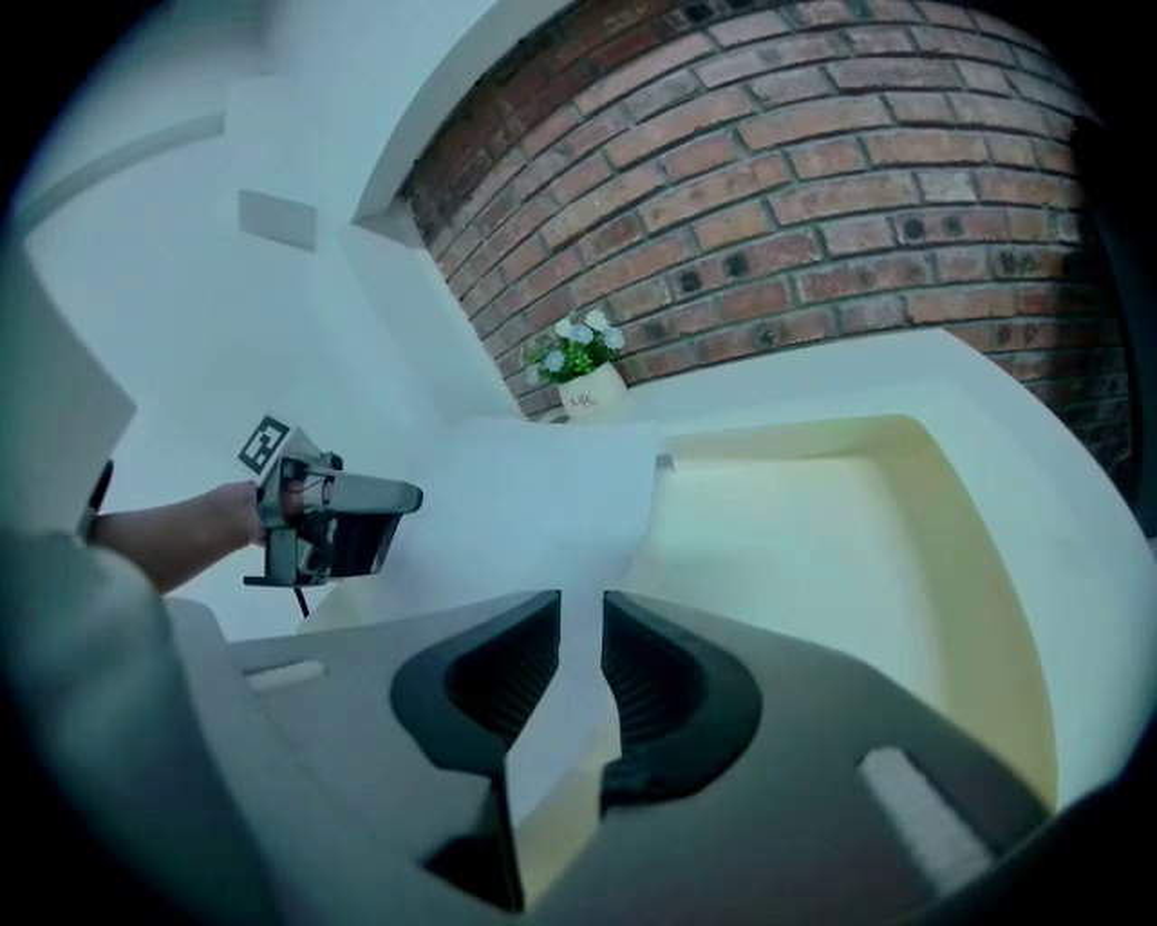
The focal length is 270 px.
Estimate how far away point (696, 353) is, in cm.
44.6
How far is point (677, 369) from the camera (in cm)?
48.2
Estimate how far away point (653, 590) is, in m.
0.176
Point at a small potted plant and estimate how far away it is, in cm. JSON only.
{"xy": [575, 362], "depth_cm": 44.1}
